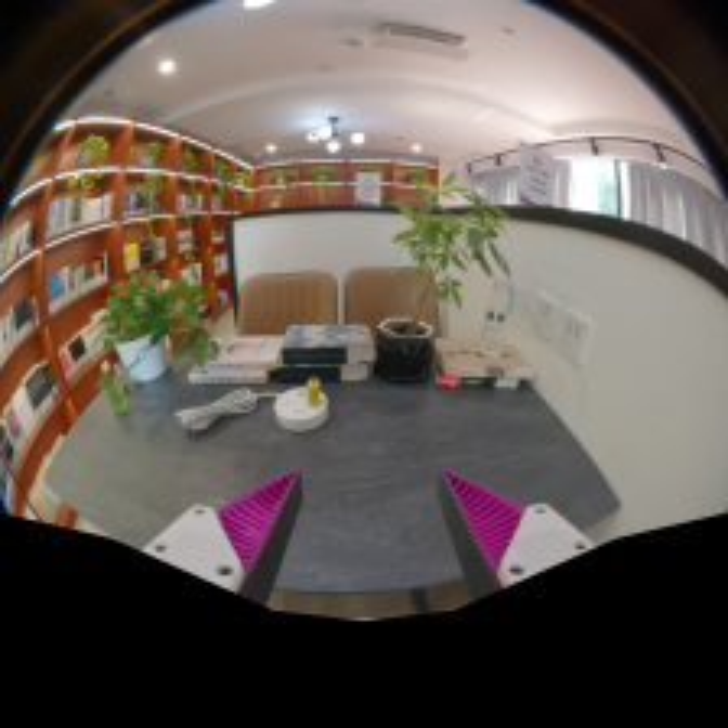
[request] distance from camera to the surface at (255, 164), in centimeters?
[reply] I'd estimate 368 cm.
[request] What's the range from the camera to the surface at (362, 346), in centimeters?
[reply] Maybe 61 cm.
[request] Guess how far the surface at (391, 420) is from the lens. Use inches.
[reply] It's about 21 in away.
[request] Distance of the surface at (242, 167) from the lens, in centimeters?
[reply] I'd say 333 cm.
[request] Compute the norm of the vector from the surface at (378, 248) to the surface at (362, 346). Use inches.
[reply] Just about 45 in.
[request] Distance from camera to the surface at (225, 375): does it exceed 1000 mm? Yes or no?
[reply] no
